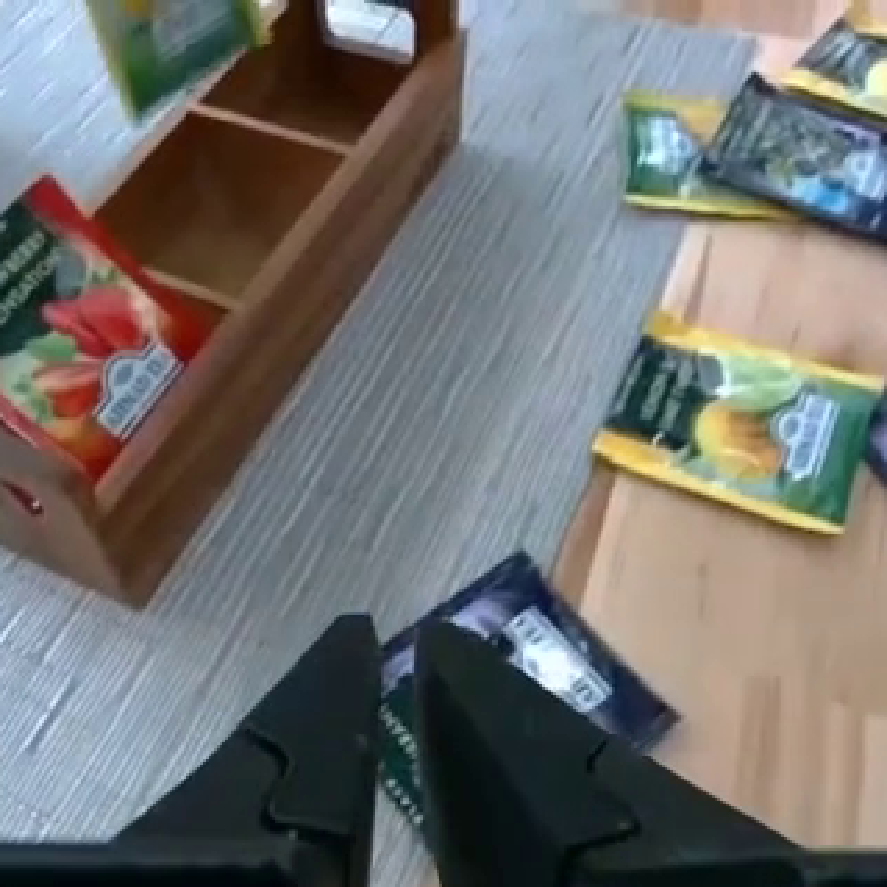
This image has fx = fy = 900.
**If the aim is to nudge the yellow-green tea sachet at <738, 421> so it ends up further from the red strawberry sachet at <57, 337>, should the gripper contact the yellow-green tea sachet at <738, 421> on its right or left side from the camera's perspective?**
left

**When the red strawberry sachet at <57, 337> and the yellow-green tea sachet at <738, 421> are slid together sideways, which edge of the red strawberry sachet at <57, 337> makes contact, left or right?**
right

